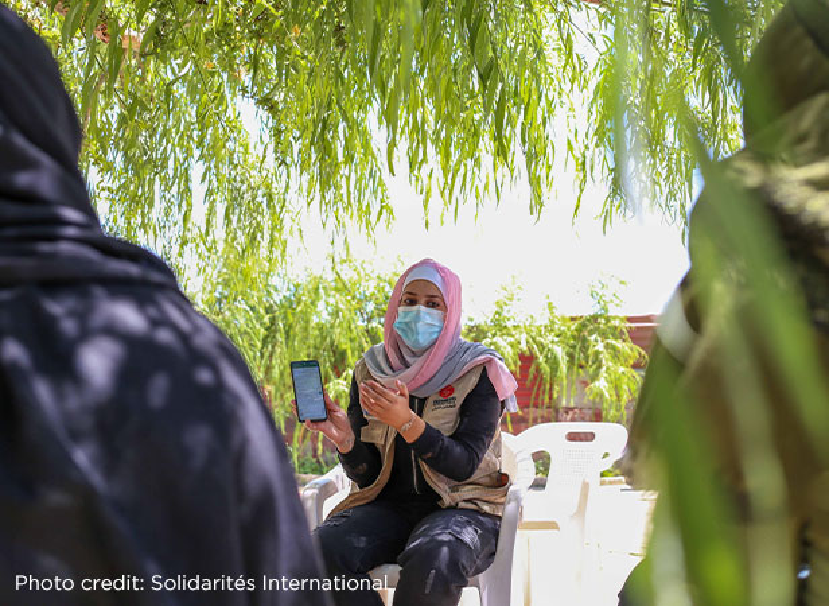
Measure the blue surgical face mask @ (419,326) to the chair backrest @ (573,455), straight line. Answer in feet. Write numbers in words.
Four feet.
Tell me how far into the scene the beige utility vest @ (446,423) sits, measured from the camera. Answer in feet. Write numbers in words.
Eleven feet.
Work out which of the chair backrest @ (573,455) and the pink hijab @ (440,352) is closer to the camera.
The pink hijab.
